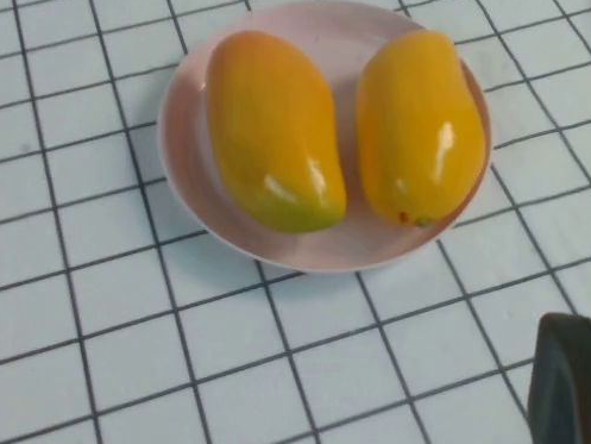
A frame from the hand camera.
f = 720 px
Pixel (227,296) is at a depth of 38 cm.
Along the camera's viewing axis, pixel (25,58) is 46 cm out.
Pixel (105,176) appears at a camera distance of 42 cm.
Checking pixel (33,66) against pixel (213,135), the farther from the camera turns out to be pixel (33,66).
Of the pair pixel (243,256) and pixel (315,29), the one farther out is pixel (315,29).
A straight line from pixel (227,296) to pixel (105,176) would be 11 cm long.
